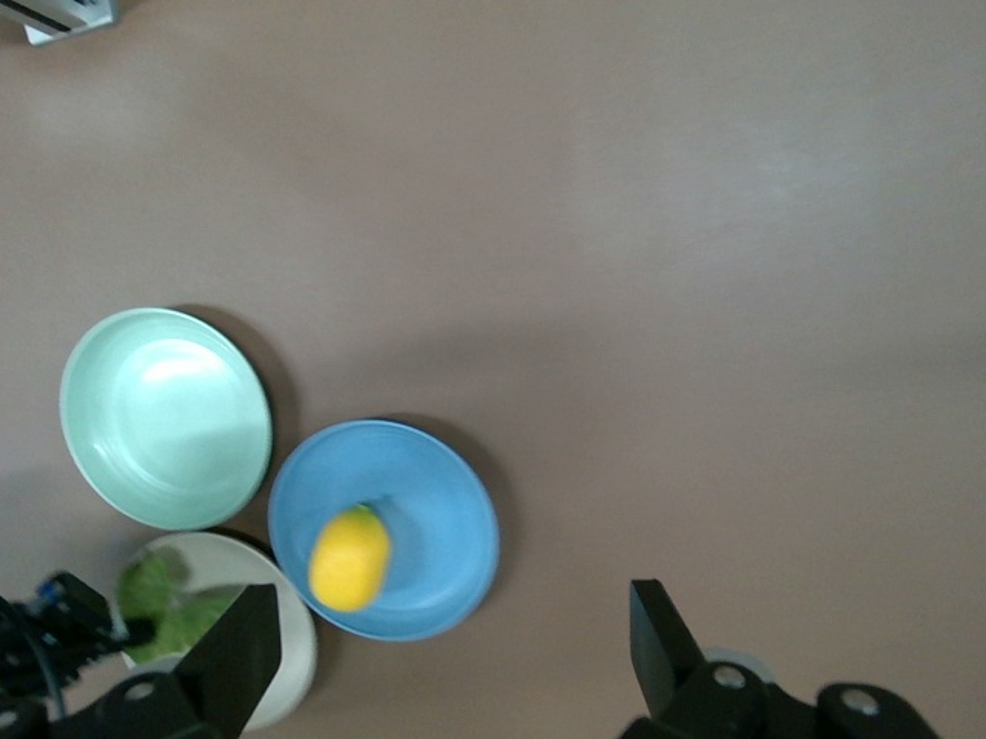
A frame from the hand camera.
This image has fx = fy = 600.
Prompt: Would making a life-size cutout of the lemon at x=350, y=555 as large as the blue plate at x=385, y=465 really is require scaling it down?
Response: no

Prompt: If a lidar swept both from the same distance, which of the blue plate at x=385, y=465 or the lemon at x=350, y=555 would it hit with more beams?
Response: the blue plate

